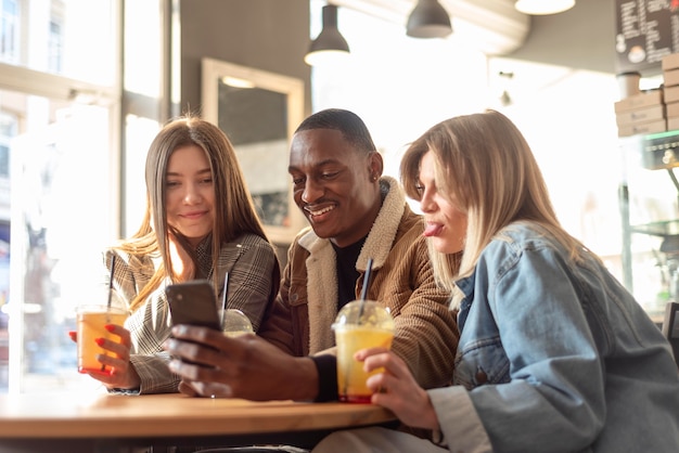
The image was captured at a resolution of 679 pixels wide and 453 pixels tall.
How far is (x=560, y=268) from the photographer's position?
148cm

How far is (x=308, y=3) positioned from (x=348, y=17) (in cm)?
80

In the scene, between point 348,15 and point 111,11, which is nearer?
point 111,11

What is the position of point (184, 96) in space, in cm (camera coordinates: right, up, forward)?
(-90, 75, 532)

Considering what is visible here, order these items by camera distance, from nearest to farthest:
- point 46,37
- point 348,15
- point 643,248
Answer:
point 643,248, point 46,37, point 348,15

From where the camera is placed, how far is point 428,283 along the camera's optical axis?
198 cm

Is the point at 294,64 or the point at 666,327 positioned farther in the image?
the point at 294,64

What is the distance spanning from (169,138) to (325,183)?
426 millimetres

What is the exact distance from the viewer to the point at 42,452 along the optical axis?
1229 mm

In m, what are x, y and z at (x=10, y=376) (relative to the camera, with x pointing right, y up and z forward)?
(-1.75, -0.80, 4.87)

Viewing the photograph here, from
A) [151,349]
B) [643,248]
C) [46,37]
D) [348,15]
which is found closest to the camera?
[151,349]

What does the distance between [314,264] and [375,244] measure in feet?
0.71

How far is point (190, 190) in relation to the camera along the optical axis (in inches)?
93.2

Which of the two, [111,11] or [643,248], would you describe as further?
[111,11]

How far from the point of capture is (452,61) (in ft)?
25.6

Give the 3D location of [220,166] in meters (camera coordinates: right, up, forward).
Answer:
(-0.31, 0.16, 2.40)

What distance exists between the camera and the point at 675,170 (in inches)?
165

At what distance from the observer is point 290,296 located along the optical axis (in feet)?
7.79

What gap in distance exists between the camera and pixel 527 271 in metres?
1.48

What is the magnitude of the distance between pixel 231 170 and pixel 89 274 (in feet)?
10.1

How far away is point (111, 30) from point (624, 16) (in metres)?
3.04

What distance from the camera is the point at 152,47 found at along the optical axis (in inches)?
212

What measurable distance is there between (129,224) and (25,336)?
840 mm
